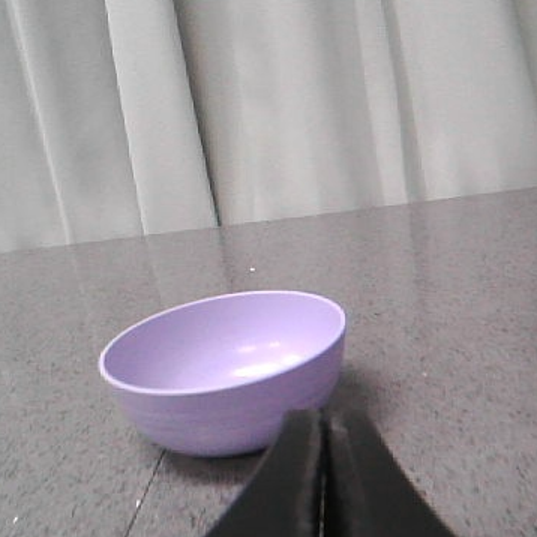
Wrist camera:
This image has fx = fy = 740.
**whats the distance to the bowl near (206, 375) from the gripper fingers
Give it in millimeters. Return JSON.**
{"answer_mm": 337}

